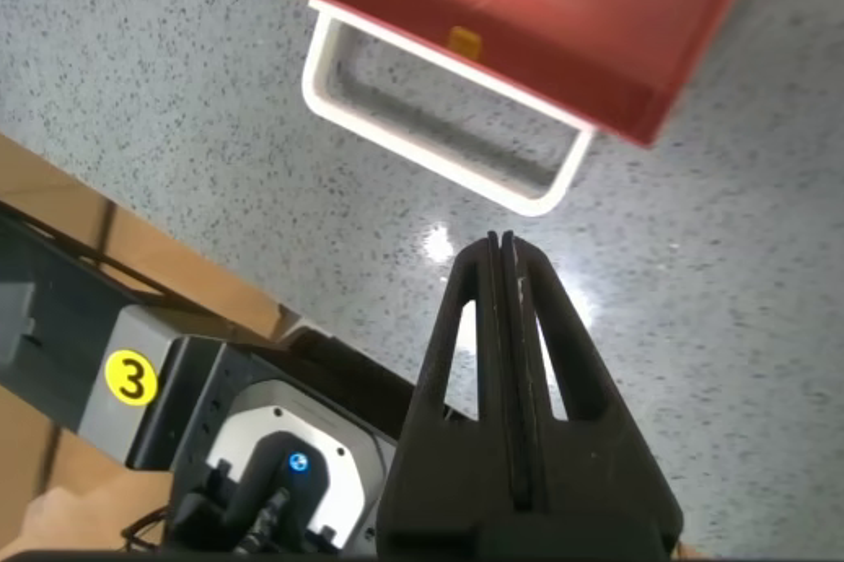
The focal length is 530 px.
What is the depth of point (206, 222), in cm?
35.9
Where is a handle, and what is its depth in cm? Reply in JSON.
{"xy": [426, 152], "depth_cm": 27.0}
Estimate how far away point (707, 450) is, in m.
0.31
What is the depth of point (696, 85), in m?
0.26
